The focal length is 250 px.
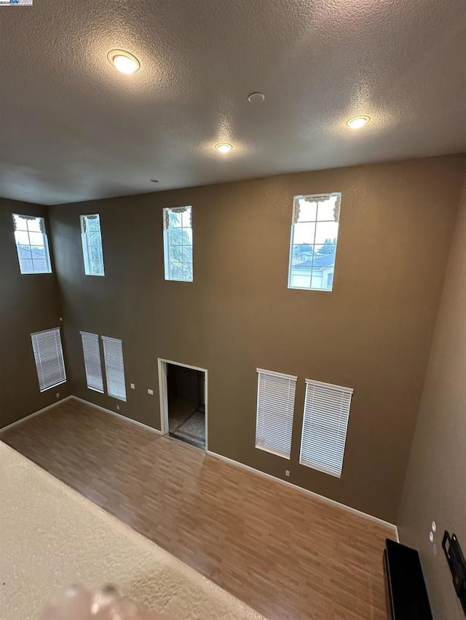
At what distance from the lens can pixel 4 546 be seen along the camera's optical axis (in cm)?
59

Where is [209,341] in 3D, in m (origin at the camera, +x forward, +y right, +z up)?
(4.91, -0.46, -0.62)

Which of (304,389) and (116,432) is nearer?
(304,389)

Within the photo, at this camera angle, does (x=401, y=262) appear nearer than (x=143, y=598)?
No

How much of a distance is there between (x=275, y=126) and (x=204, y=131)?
2.27 ft

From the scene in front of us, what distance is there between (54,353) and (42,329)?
77 cm

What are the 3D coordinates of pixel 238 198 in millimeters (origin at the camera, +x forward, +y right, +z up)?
(4191, 91, 1865)

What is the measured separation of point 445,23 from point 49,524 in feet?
8.86

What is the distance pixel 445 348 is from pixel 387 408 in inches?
50.1

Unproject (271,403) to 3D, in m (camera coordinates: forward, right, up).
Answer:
(4.51, 0.70, -1.68)

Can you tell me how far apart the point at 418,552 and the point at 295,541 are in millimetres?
1560

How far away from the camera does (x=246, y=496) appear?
14.5 feet

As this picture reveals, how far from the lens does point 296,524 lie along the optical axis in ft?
13.0

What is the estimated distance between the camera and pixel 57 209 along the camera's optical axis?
6.40 m

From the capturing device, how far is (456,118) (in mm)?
2209

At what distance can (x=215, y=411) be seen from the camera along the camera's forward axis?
5074 millimetres

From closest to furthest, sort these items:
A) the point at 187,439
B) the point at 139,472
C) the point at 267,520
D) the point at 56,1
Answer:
the point at 56,1, the point at 267,520, the point at 139,472, the point at 187,439

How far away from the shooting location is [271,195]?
13.0ft

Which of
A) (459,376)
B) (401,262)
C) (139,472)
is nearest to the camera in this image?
(459,376)

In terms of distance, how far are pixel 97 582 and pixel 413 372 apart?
4.02 meters

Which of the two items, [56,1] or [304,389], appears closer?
[56,1]

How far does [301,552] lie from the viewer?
3.57 meters

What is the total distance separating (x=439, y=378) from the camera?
9.62 ft
